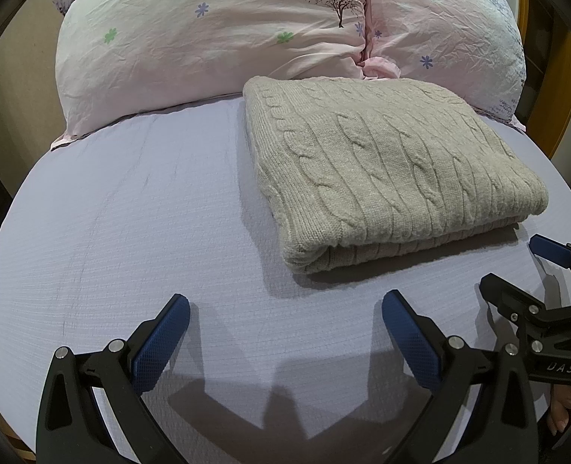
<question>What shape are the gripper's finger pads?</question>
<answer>They are flat, elongated pads with rounded ends.</answer>
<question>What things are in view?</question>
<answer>A bed with a pale sheet, white pillows with small printed designs, a cable-knit item and black gripper parts are in view.</answer>
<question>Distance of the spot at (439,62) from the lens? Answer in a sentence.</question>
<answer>The spot at (439,62) sits about 24.1 cm away.</answer>
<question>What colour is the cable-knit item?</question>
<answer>The cable-knit item is cream.</answer>
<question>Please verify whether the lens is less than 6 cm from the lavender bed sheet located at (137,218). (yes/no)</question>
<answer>no</answer>
